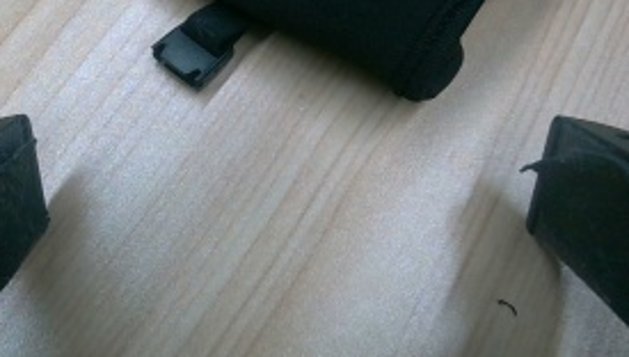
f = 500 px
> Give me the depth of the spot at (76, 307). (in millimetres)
87 millimetres.
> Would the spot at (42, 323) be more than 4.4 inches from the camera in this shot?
No.
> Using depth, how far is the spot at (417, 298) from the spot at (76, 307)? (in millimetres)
62 millimetres.
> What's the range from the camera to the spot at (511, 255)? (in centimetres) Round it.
10 centimetres.
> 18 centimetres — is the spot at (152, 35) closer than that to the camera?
Yes.
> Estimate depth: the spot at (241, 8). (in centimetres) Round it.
11 centimetres.
